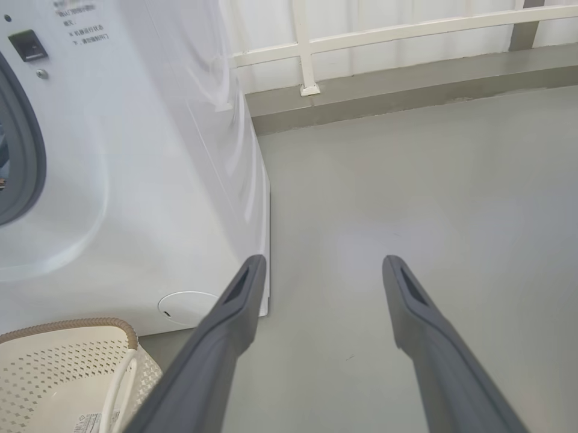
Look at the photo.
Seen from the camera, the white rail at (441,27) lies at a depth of 90.1 cm.
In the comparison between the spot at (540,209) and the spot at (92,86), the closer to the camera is the spot at (92,86).
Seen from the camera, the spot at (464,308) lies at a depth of 45.2 cm.
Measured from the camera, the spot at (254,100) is 107.2 cm away.
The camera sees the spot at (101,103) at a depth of 26.0 cm.
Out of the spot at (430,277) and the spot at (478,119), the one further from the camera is the spot at (478,119).
